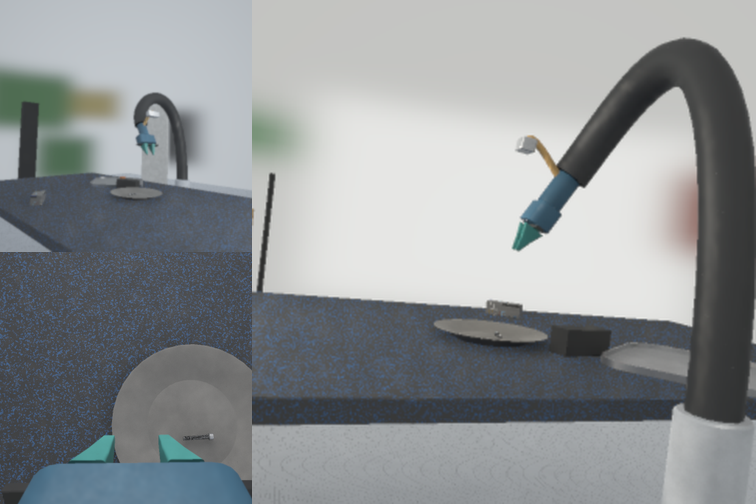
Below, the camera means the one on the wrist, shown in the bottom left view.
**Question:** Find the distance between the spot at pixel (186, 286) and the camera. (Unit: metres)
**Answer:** 0.385

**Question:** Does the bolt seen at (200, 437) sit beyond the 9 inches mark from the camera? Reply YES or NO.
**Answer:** YES

